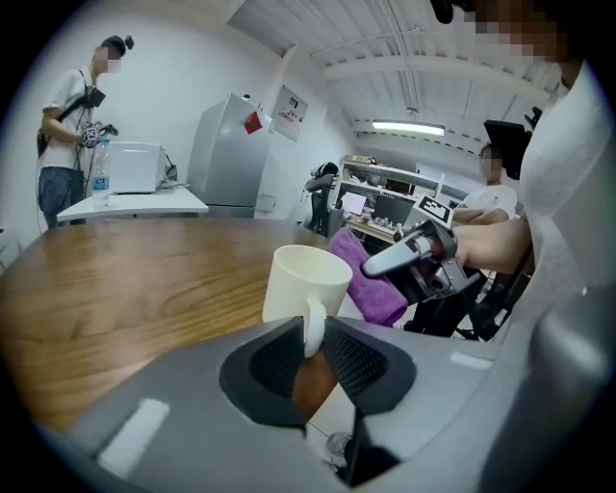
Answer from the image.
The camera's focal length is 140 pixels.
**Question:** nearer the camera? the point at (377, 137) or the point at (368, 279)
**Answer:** the point at (368, 279)

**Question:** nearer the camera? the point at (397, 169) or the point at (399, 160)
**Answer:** the point at (397, 169)

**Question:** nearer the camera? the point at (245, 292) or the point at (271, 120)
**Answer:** the point at (245, 292)

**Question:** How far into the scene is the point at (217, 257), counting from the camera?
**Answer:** ~281 mm

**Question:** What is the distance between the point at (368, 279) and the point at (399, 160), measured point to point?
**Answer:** ~4517 mm

